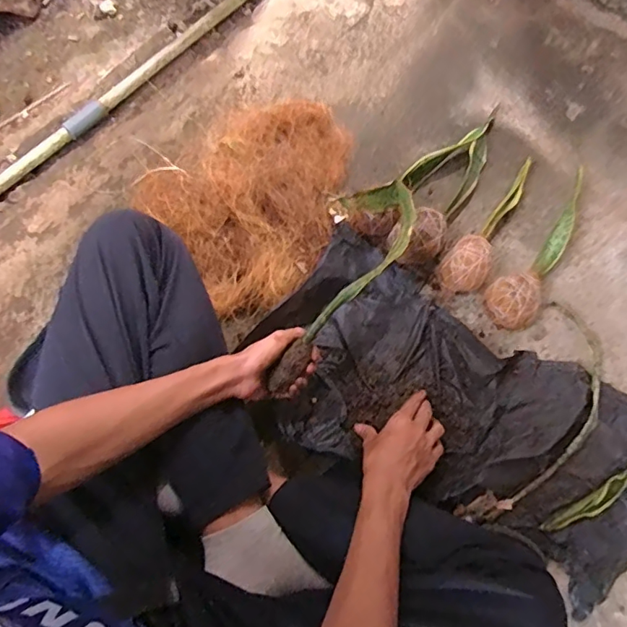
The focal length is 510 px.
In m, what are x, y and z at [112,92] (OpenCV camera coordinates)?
(-0.334, -0.368, 0.842)

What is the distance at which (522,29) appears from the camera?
0.92m

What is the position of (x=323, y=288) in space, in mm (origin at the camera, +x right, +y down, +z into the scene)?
(13, -34, 685)

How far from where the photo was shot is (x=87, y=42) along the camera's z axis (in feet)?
2.96

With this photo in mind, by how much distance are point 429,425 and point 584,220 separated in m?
0.43

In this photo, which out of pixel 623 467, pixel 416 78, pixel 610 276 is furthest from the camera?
pixel 416 78

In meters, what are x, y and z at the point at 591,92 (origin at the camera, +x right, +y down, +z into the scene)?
(0.480, -0.382, 0.873)

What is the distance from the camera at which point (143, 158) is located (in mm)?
809

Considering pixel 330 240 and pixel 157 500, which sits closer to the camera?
pixel 157 500

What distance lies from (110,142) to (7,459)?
0.58m

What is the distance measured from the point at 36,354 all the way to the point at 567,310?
729 millimetres

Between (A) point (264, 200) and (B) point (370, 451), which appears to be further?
(A) point (264, 200)

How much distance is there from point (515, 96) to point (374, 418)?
0.61 m

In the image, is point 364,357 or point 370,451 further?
point 364,357

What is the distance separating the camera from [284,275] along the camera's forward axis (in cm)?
71.6

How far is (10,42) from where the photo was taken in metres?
0.89

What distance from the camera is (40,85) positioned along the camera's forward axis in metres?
0.88

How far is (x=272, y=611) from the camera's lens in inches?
20.99

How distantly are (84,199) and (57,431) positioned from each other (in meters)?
0.48

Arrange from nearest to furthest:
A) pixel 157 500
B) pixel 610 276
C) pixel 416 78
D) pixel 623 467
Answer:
pixel 157 500
pixel 623 467
pixel 610 276
pixel 416 78

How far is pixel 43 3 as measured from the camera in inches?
36.07

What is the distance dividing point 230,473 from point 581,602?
1.511 ft

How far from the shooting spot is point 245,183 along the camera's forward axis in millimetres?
726
